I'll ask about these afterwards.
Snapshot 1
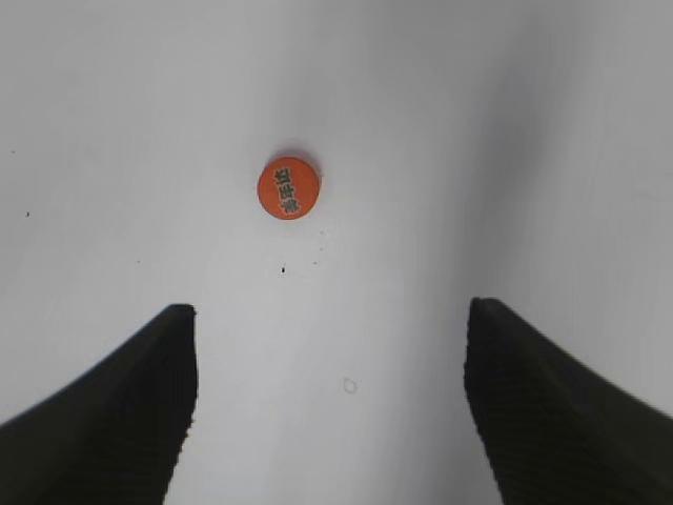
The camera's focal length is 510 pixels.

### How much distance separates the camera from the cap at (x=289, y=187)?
approx. 239 mm

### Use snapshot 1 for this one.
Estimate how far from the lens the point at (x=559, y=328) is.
approx. 264 mm

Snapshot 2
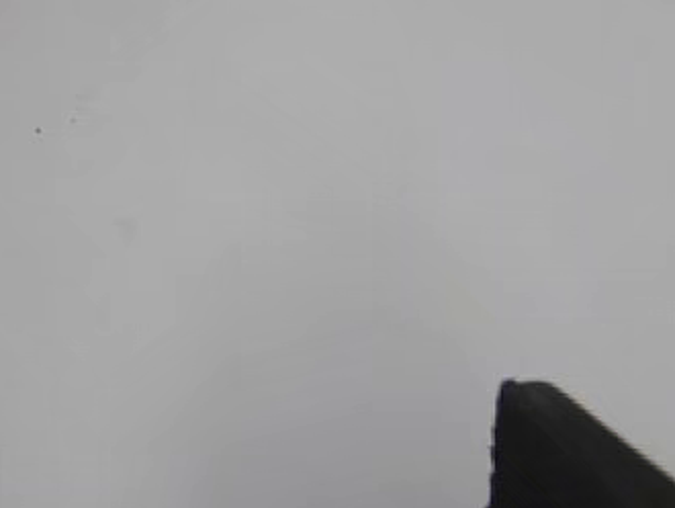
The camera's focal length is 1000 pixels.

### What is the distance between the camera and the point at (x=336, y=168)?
approx. 452 mm

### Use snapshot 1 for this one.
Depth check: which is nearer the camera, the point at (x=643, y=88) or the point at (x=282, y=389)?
the point at (x=643, y=88)

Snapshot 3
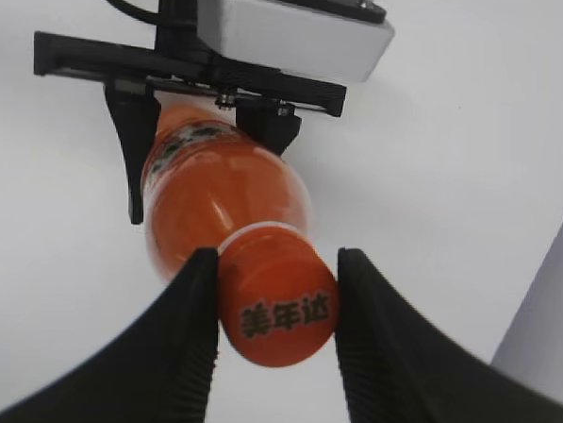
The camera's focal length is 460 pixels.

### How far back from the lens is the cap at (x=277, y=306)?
approx. 109 mm

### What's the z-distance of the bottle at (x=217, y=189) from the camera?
approx. 146 mm

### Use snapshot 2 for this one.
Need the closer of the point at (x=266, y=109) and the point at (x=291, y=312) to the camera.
the point at (x=291, y=312)

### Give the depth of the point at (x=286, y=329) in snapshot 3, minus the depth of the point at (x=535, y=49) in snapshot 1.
-123 mm

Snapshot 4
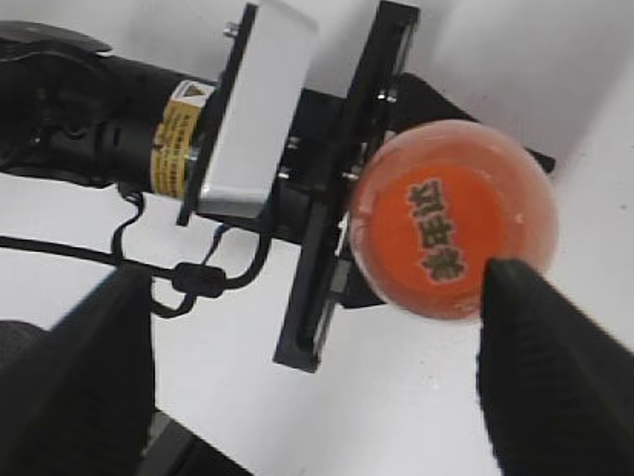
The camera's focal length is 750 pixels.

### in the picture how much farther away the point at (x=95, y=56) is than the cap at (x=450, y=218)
approx. 162 mm

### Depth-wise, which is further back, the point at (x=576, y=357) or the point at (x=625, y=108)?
the point at (x=625, y=108)

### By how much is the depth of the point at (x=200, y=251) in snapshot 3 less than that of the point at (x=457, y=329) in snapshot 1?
148 mm

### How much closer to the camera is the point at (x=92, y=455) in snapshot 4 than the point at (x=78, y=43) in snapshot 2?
394 mm

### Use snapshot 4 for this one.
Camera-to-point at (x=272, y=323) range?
approx. 424 mm

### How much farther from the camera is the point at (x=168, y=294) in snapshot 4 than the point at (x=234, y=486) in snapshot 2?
73 mm

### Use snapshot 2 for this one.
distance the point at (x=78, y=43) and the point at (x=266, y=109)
approx. 103 mm

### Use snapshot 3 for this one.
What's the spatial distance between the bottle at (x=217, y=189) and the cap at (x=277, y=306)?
approx. 51 mm

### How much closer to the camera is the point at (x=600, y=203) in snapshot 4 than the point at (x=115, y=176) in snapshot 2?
62 mm

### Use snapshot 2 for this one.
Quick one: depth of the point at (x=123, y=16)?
approx. 502 mm

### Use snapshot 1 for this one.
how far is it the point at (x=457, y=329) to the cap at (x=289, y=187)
approx. 113 mm

